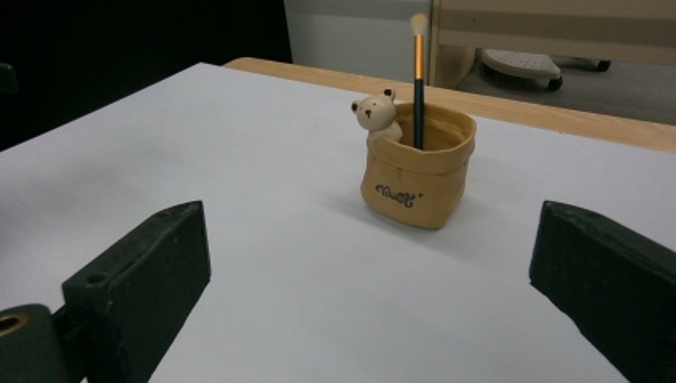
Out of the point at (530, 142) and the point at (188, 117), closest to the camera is the point at (530, 142).
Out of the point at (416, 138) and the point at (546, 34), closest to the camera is the point at (416, 138).
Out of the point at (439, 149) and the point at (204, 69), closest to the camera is the point at (439, 149).
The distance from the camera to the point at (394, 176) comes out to 25cm.
